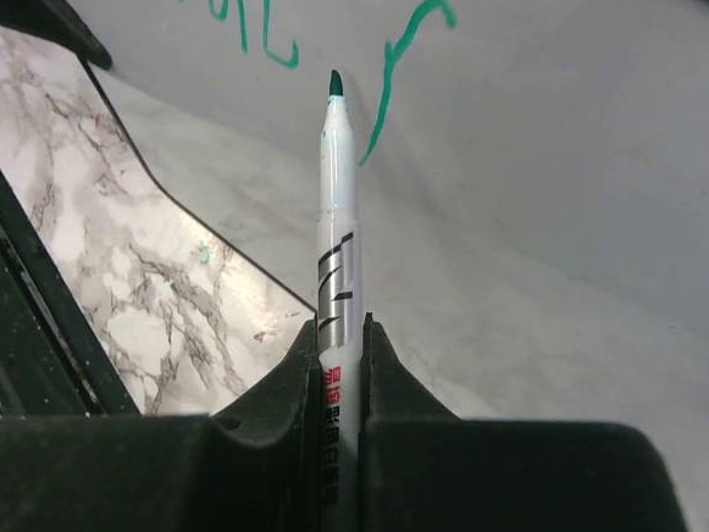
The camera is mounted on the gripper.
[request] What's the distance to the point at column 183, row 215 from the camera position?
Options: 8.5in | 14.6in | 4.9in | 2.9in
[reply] 14.6in
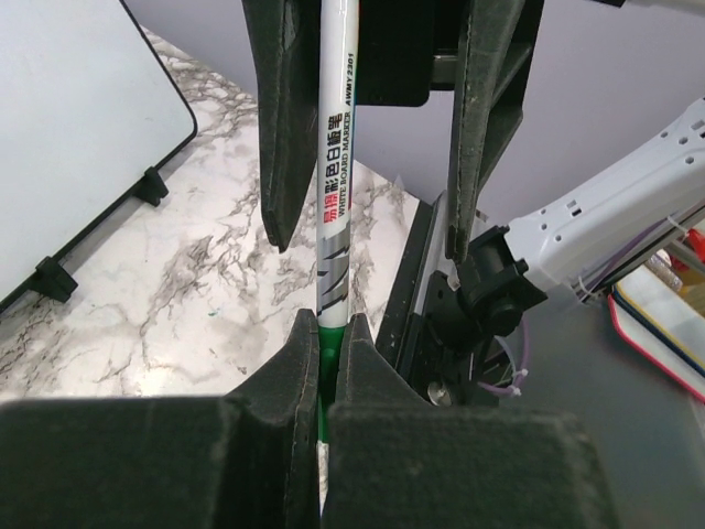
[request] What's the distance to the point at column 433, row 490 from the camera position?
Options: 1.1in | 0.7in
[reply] 1.1in
